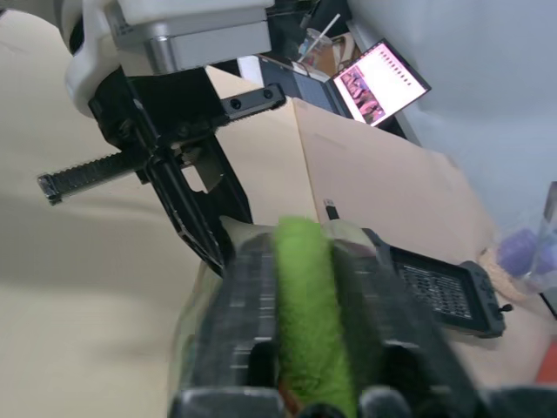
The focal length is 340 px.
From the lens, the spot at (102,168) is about 15.3 cm away.
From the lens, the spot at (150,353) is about 24.2 cm away.
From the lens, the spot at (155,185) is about 15.2 cm away.
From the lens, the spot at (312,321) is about 7.6 cm away.
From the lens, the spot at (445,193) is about 62.2 cm away.
